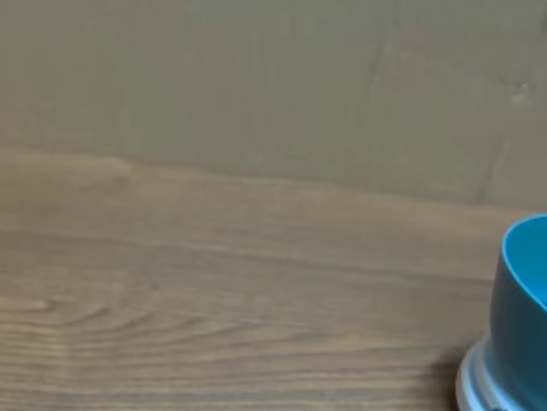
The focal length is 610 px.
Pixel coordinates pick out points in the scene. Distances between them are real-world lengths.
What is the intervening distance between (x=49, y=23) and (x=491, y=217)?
0.466 meters

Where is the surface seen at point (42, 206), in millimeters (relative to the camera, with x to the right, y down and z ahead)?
(-192, 0, 484)

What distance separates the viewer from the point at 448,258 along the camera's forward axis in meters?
0.537

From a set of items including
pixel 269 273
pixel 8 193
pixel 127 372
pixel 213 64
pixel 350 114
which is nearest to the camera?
pixel 127 372

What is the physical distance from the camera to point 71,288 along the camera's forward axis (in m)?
0.394

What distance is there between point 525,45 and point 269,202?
0.282m

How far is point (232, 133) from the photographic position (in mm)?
614

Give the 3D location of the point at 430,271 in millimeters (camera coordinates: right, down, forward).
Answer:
(125, 55, 511)

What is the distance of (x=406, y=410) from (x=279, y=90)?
341 millimetres

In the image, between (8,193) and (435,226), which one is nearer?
(8,193)

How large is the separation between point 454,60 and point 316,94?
0.132 m

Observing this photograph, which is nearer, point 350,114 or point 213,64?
point 213,64

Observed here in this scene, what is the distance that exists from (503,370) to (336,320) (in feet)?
0.400

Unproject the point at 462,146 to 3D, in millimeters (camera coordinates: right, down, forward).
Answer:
(188, -58, 649)

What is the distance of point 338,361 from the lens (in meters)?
0.386

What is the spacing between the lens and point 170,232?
0.486 meters

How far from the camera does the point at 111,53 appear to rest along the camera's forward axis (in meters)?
0.566

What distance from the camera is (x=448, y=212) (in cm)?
62.9

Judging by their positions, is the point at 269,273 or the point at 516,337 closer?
the point at 516,337

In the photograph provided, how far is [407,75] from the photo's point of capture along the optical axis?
2.001ft

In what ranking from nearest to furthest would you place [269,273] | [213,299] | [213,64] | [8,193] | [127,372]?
[127,372]
[213,299]
[269,273]
[8,193]
[213,64]

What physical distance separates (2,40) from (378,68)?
0.355 m

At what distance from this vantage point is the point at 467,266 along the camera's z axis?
533 mm
